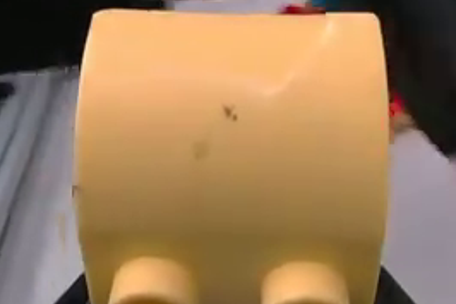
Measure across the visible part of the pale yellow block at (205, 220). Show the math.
Physical size ≈ 3.2 cm
Opposite edges: (77, 218), (384, 223)
Size in the image = √((384 − 77)² + (223 − 218)²) = 307 px
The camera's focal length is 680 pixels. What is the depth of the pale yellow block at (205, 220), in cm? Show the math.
Depth = focal length × physical size / size in the image = 680 × 3.2 / 307 = 7.1 cm
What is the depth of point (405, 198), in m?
0.472
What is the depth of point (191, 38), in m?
0.074
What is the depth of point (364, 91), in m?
0.070
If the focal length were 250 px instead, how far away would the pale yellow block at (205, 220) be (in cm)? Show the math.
Depth = focal length × physical size / size in the image = 250 × 3.2 / 307 = 2.6 cm
